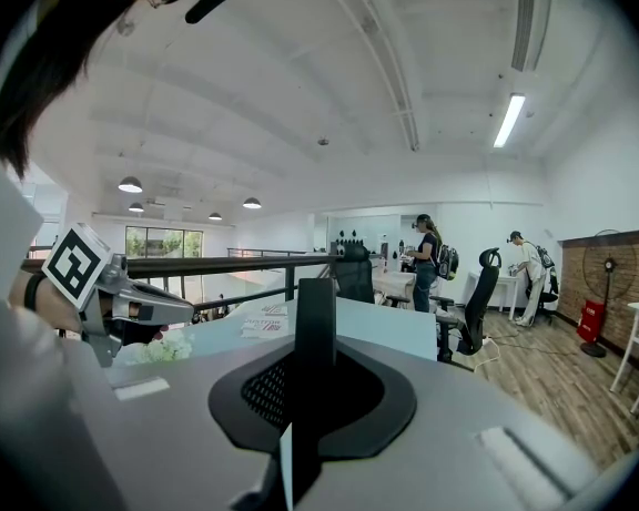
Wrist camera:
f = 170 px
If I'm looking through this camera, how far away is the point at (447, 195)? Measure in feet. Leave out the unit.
8.4
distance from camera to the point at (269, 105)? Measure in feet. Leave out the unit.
7.1
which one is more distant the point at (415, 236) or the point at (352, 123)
point at (415, 236)
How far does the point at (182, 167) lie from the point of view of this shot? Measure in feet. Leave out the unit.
10.9
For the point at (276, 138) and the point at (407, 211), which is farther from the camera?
point at (407, 211)
